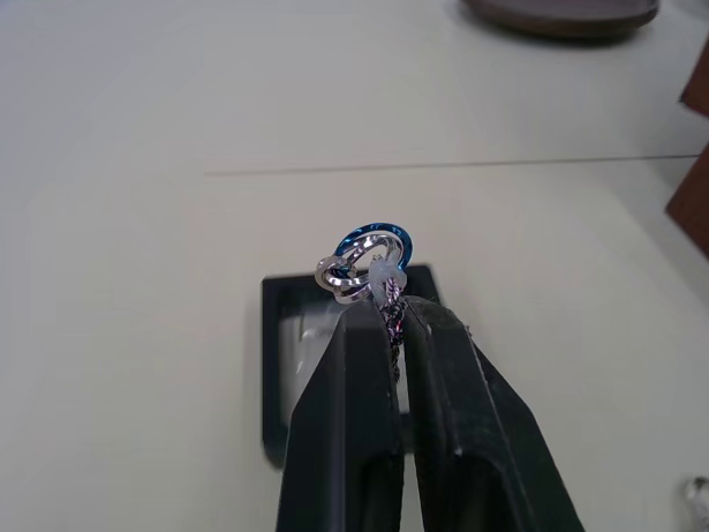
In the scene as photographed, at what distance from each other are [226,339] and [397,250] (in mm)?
110

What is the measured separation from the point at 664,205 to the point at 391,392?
246mm

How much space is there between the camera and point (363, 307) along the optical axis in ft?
0.284

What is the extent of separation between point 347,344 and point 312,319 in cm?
10.7

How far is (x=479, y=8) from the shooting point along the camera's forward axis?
411 mm

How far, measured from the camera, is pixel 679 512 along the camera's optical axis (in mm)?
144

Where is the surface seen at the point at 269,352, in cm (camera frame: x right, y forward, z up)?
(-3.0, 15.9, -3.0)

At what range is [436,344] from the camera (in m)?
0.073

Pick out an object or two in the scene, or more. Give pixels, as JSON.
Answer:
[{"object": "chain", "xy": [368, 259]}]

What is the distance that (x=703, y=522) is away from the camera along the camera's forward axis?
142mm

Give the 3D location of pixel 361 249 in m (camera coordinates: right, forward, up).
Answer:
(0.002, 0.106, 0.004)

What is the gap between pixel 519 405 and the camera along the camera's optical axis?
0.218ft

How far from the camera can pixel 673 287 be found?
205mm

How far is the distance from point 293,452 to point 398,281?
0.157 feet

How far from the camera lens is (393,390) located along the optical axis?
0.065 metres
